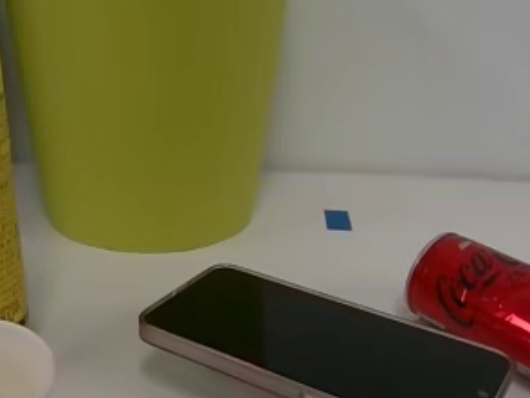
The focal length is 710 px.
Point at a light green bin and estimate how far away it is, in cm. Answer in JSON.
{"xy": [148, 42], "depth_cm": 40.3}
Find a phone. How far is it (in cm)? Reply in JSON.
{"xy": [419, 388], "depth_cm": 29.5}
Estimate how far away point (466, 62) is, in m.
0.58
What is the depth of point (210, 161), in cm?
46.2
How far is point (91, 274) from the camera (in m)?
0.45
